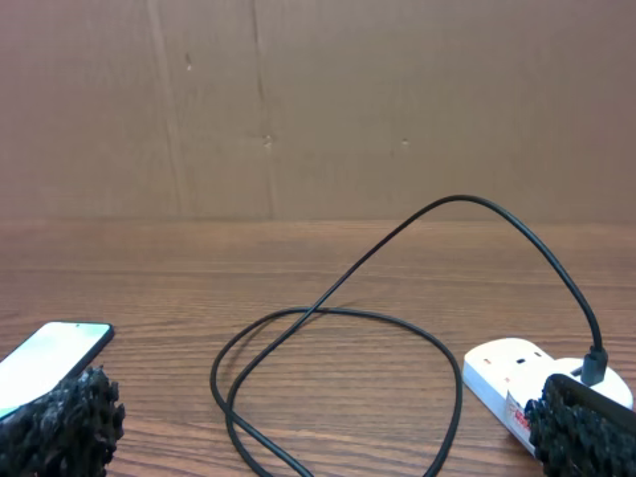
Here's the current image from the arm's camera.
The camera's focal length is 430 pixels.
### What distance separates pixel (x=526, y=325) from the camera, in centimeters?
Approx. 39.7 centimeters.

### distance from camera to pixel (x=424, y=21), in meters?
Approx. 0.520 meters.

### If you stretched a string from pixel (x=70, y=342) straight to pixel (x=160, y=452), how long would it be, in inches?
Approx. 6.5 inches.

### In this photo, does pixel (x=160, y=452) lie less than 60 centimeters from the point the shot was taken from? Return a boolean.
True

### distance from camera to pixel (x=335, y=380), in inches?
Approx. 13.8 inches.

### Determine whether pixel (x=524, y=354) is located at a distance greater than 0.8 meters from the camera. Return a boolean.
False

